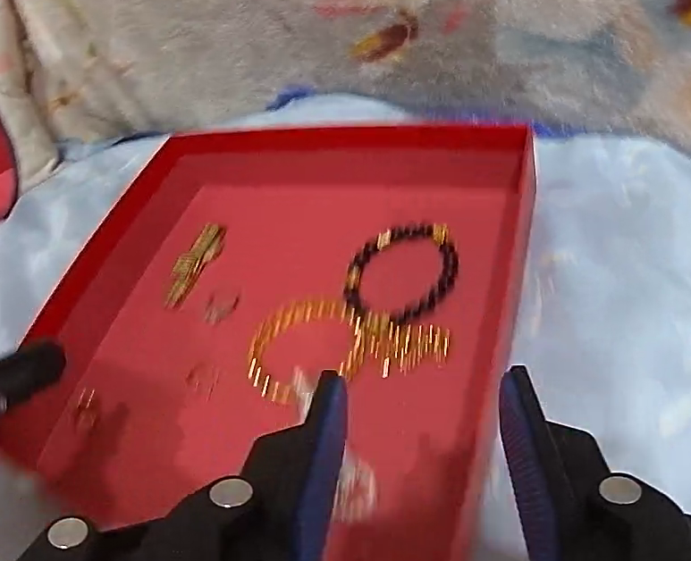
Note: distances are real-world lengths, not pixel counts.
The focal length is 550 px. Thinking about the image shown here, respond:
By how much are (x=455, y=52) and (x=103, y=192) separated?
0.298 m

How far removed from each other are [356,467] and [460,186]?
0.564 feet

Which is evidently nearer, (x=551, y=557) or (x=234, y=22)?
(x=551, y=557)

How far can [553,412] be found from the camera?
221 mm

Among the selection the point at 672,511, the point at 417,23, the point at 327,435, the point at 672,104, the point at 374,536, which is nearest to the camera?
the point at 672,511

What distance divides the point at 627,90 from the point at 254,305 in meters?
0.231

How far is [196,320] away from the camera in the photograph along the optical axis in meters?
0.308

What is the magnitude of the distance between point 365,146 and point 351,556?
0.220 meters

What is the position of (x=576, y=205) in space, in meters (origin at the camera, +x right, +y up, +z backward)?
(0.119, 0.039, -0.267)

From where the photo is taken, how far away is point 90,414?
28.4cm

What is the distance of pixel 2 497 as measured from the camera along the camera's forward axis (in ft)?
0.838

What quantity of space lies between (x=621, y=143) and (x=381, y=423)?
189 millimetres

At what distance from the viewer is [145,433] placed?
26.8 centimetres

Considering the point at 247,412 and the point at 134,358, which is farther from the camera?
the point at 134,358

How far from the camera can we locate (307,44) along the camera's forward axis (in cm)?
33.4

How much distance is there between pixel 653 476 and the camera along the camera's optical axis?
0.619 feet

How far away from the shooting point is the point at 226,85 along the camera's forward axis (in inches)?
15.91

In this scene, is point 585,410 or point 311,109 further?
point 311,109

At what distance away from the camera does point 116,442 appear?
269mm

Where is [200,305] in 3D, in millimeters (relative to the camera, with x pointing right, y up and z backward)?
(-85, -15, -315)

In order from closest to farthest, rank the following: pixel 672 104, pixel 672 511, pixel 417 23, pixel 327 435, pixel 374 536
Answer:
pixel 672 511, pixel 327 435, pixel 374 536, pixel 672 104, pixel 417 23

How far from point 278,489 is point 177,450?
0.195m

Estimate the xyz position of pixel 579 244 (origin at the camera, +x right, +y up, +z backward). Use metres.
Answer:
(0.115, 0.017, -0.255)
